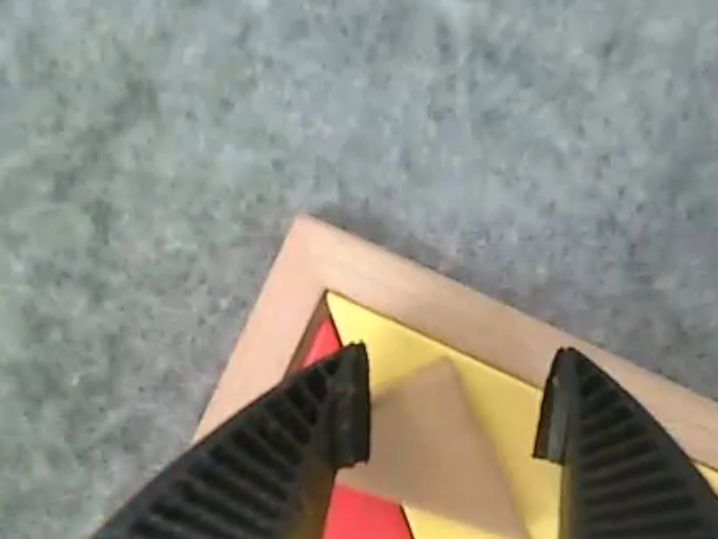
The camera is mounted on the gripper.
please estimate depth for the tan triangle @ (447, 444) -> 13.9 cm
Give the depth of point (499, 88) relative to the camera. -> 14.2 cm
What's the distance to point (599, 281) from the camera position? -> 14.5 cm
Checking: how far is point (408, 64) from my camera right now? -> 14.2 cm
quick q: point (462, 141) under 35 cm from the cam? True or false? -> True
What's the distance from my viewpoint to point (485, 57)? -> 14.1 cm
